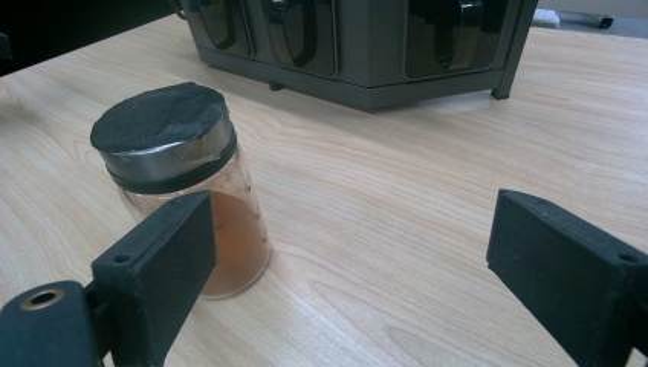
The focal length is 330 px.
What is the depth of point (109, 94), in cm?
39.7
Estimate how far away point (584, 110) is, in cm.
29.8
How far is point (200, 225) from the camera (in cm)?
8.8
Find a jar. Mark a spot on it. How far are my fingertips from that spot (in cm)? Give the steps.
Where the fingertips would meet: pixel (349, 209), depth ≈ 11.2 cm
Jar: pixel (162, 138), depth ≈ 12.9 cm
Forward = object depth − fingertip depth = 12.9 − 11.2 = 1.7 cm
Right of the fingertips ≈ -7.2 cm
Down from the fingertips ≈ -2.6 cm
Distance = √(forward² + right² + down²) = √(1.7² + (-7.2)² + (-2.6)²) = 7.8 cm
